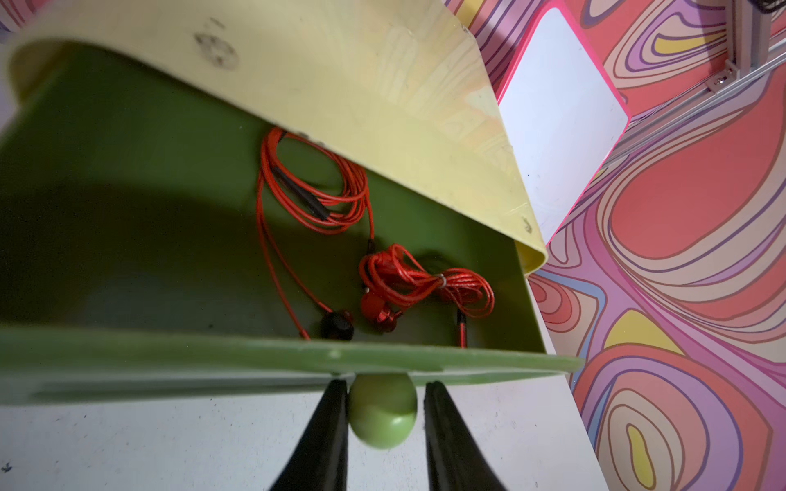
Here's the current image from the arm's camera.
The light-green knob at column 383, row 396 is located 1.5 cm from the end effector's fingertips.
